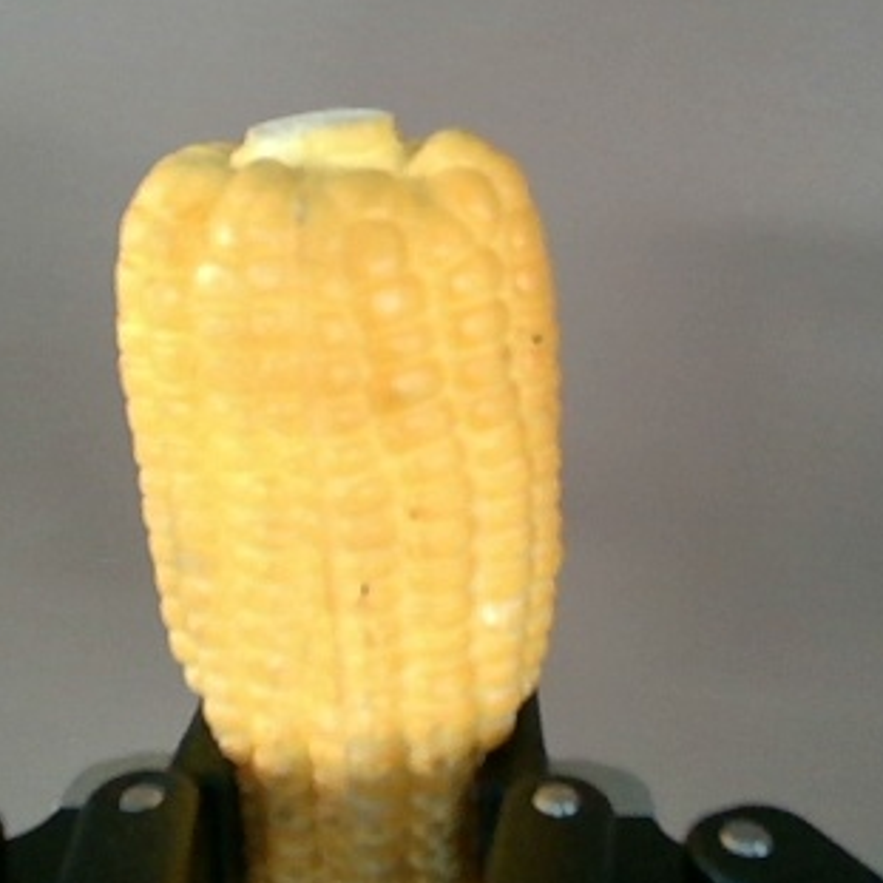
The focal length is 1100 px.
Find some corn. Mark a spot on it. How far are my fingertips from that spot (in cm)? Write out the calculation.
Where the fingertips would meet: at (383, 716), depth ≈ 16.4 cm
Corn: at (330, 282), depth ≈ 10.3 cm
Ahead = object depth − fingertip depth = 10.3 − 16.4 = -6.1 cm
Right of the fingertips ≈ -0.1 cm
Down from the fingertips ≈ -6.3 cm
Straight-line distance = √(ahead² + right² + down²) = √((-6.1)² + (-0.1)² + (-6.3)²) = 8.8 cm
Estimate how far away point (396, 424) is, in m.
0.107
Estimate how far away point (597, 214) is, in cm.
38.5
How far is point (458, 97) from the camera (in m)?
0.379
